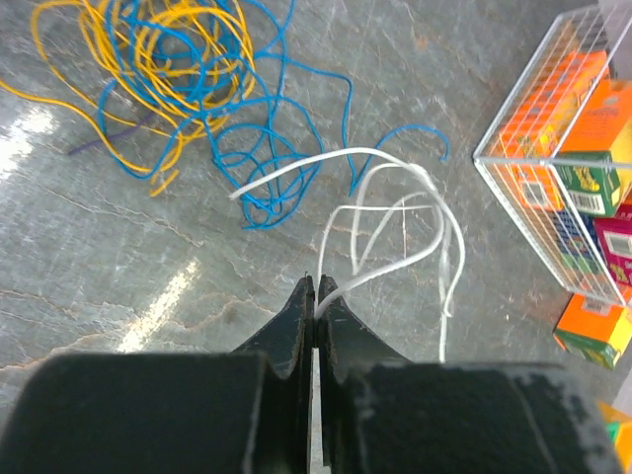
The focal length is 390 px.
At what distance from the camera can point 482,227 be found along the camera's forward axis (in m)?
0.43

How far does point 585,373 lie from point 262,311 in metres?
0.65

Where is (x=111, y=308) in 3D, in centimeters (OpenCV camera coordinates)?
(-13.4, 4.5, 24.3)

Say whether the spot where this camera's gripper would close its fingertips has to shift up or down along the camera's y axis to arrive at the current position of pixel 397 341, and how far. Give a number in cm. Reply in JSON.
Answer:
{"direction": "down", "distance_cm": 8.5}

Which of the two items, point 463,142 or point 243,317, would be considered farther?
point 463,142

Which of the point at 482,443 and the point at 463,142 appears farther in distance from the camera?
the point at 463,142

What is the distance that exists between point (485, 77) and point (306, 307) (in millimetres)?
365

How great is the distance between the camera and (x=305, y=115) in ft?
0.94

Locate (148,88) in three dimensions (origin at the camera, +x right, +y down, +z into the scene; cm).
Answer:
(-9.4, -8.1, 20.9)

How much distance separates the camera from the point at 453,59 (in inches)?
14.02

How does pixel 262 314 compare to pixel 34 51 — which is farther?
pixel 262 314

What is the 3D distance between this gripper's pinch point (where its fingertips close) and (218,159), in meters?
0.15

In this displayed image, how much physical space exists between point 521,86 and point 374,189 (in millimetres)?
212

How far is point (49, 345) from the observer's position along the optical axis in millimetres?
229

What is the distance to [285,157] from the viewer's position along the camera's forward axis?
286 mm

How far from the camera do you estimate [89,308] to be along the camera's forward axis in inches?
9.32

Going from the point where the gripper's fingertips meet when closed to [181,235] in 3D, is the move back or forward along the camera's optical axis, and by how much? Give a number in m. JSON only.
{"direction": "forward", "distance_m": 0.108}

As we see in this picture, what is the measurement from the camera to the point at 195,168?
0.25m

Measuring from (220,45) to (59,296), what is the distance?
0.598 feet

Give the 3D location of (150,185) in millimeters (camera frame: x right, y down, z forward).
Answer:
(-108, -33, 241)

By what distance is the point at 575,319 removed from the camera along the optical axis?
556mm

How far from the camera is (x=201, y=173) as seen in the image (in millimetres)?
257

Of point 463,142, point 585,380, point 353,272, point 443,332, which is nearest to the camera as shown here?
point 353,272

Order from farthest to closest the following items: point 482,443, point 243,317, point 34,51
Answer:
point 243,317
point 34,51
point 482,443

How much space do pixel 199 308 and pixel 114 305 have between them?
55 mm

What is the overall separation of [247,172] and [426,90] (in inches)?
7.24

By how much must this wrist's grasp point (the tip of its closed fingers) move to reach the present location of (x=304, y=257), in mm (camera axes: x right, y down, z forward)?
(-12, -4, 163)
